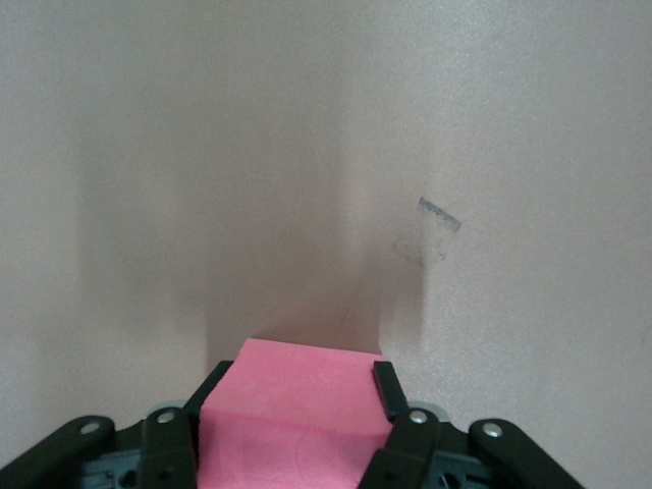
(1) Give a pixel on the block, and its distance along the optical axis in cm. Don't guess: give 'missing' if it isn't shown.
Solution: column 295, row 408, 11.7 centimetres
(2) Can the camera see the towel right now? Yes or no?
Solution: no
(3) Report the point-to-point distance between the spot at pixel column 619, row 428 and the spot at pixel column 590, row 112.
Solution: 13.1 centimetres
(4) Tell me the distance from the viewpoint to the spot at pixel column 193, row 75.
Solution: 15.9 centimetres
